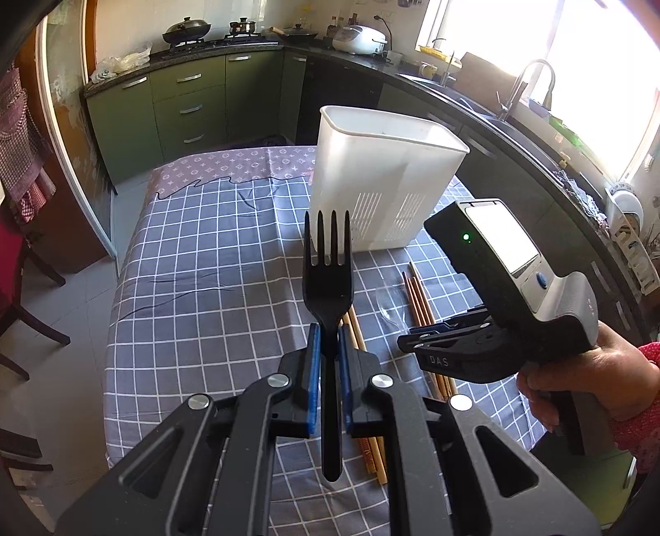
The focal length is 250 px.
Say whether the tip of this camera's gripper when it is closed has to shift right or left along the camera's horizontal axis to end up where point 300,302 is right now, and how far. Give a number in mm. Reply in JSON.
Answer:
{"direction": "left", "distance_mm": 28}

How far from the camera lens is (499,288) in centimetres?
11.4

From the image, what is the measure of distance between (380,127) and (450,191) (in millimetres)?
293

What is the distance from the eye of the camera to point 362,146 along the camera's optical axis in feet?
0.593

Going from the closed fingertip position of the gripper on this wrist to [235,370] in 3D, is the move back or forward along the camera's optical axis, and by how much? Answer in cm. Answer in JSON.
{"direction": "forward", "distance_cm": 7.9}

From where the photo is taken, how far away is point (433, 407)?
6.9 cm

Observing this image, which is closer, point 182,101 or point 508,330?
point 508,330

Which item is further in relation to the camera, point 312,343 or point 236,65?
point 236,65

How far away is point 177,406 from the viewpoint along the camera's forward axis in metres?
0.178

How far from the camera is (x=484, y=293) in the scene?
0.122 metres

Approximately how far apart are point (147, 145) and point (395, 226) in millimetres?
1675

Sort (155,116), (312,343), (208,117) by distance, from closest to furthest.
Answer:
(312,343) → (155,116) → (208,117)

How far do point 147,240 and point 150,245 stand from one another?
1.1 cm

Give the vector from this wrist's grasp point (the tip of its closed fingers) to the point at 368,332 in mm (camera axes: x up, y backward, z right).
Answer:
(-29, -123, 42)

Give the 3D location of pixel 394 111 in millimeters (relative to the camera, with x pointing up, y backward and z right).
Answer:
(665, -892, 279)

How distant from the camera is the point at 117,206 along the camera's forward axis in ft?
3.883

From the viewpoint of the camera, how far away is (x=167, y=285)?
0.243 m

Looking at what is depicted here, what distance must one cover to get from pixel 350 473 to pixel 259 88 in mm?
1889

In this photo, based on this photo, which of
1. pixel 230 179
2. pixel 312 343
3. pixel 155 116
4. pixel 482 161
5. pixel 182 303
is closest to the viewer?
pixel 312 343

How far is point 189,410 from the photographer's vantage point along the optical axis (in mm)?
60

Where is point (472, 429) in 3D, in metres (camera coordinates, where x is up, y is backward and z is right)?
(-0.041, -0.048, 0.038)

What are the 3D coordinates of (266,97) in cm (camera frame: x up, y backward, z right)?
(120.3, -143.6, -42.5)

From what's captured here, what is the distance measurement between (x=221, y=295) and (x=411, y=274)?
0.225 meters

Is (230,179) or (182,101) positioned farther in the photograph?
(182,101)

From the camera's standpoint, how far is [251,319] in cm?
24.2

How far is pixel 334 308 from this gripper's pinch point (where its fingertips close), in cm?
1.7

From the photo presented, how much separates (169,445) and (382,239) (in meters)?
0.290
